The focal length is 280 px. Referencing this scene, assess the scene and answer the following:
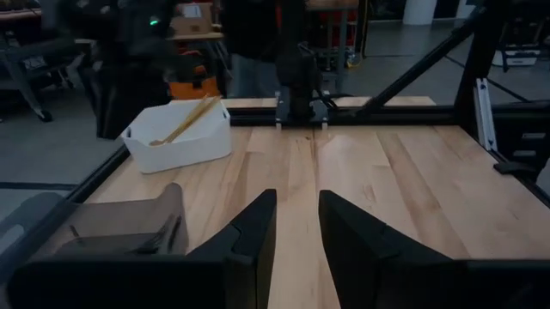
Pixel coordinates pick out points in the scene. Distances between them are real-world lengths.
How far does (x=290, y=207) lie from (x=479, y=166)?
0.353 meters

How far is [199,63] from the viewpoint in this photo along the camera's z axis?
8.664 feet

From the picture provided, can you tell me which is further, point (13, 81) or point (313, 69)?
point (13, 81)

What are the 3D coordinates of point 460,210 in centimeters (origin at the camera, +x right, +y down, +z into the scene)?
(26.8, 7.8, 40.3)

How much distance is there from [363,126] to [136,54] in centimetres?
51.3

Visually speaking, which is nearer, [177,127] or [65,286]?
[65,286]

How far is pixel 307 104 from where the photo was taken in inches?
25.27

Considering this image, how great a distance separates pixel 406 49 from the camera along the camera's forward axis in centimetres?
426.1

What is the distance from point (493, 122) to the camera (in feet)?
1.978

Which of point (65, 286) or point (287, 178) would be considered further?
point (287, 178)

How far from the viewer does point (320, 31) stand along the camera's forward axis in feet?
10.519

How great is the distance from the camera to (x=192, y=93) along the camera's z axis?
2.575m

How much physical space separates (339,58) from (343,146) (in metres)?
2.647

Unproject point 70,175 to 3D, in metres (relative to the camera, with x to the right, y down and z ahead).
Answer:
(-1.512, 0.135, 2.015)

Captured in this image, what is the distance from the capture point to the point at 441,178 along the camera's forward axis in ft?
1.531

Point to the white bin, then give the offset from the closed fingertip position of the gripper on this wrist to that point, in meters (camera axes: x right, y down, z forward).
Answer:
[176, 145], offset (-0.192, -0.040, 0.397)

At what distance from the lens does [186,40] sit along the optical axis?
2521 millimetres

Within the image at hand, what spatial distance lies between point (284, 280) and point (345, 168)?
0.817 ft
